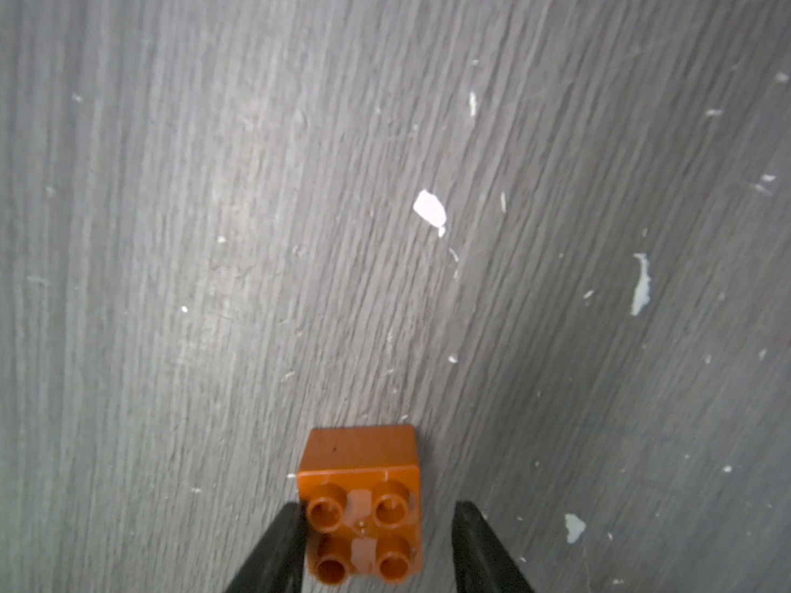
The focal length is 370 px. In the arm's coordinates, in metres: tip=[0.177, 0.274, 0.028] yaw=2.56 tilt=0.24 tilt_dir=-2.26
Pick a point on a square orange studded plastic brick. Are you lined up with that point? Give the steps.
Square orange studded plastic brick: at (358, 462)
Spot straight below the gripper: (394, 518)
Offset right in the picture: about -0.009 m
Offset up in the picture: about 0.016 m
Picture right, in the arm's axes = (cos(yaw), sin(yaw)) = (cos(2.56), sin(2.56)) = (-0.836, 0.549)
Picture up, in the arm's axes = (-sin(yaw), cos(yaw)) = (-0.549, -0.836)
Move = offset right * picture right + offset up * picture up = -0.009 * (-0.836, 0.549) + 0.016 * (-0.549, -0.836) = (-0.001, -0.018) m
Goal = tip + move = (0.177, 0.274) + (-0.001, -0.018) = (0.176, 0.256) m
Length of the move = sqrt((-0.001)^2 + (-0.018)^2) = 0.018 m
Lined up (within 0.02 m)? 0.018 < 0.02, so yes
